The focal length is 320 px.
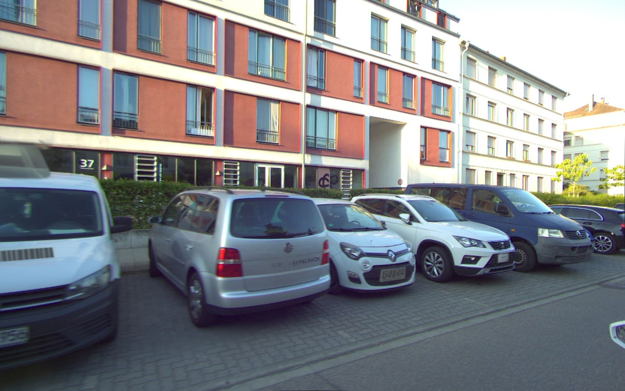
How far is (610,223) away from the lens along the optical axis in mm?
9804

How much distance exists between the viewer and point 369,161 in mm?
25777

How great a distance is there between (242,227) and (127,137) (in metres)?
13.6

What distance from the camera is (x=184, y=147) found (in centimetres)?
1560

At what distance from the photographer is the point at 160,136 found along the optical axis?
15007 mm

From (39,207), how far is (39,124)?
10.9m

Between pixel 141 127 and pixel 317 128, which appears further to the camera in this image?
pixel 317 128

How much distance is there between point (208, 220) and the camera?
351 cm

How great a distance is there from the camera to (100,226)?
3.71 metres

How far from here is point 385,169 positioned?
969 inches

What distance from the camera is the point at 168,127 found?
15.2 metres

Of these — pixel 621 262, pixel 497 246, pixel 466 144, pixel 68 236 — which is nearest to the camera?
pixel 68 236

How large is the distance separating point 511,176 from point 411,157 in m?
15.1

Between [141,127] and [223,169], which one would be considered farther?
[223,169]

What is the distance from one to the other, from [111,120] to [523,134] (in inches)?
1416

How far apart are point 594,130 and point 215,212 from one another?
72.7 m

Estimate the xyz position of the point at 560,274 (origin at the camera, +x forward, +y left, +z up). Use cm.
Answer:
(677, -518, -156)

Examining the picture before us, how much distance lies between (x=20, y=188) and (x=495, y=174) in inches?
1357

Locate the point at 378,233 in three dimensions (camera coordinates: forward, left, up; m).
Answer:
(5.41, -1.07, -0.58)

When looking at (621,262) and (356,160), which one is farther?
(356,160)

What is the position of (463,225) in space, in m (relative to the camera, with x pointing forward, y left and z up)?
(6.12, -2.84, -0.51)

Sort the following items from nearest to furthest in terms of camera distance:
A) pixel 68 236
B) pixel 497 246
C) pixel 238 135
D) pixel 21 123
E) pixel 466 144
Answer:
pixel 68 236
pixel 497 246
pixel 21 123
pixel 238 135
pixel 466 144

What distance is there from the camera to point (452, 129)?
26.0 meters
